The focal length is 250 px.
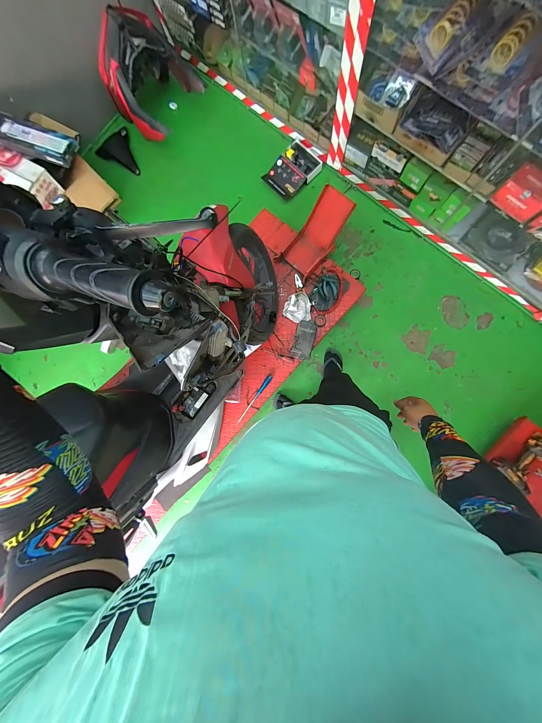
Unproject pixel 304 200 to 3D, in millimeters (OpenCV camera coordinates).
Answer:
(206, -978, 1504)

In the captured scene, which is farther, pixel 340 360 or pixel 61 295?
pixel 340 360

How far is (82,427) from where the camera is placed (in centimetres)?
60.9

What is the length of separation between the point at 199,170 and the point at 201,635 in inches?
79.14

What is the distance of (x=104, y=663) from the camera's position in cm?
15.1

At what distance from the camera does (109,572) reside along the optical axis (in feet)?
0.845

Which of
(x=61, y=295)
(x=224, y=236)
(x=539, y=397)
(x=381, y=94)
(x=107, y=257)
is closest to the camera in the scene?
(x=61, y=295)

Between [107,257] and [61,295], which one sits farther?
[107,257]

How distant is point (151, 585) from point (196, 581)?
37 millimetres

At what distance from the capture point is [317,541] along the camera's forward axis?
0.177 metres

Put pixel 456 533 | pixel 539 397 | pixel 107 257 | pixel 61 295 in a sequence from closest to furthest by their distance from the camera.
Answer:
1. pixel 456 533
2. pixel 61 295
3. pixel 107 257
4. pixel 539 397

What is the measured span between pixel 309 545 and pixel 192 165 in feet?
6.649

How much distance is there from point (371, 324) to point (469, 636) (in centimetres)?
136.1

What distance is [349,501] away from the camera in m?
0.199

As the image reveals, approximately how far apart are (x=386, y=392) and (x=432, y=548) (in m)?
1.246

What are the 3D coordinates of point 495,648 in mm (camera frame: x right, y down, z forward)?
(109, 139, 120)

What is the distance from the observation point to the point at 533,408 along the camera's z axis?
127.7cm

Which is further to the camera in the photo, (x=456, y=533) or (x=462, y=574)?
(x=456, y=533)

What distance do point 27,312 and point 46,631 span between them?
322 millimetres

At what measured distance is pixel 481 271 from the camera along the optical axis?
1293 millimetres

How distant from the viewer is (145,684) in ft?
0.447

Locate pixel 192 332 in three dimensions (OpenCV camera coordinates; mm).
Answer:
(-148, -54, 465)

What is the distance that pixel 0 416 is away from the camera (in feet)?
0.847
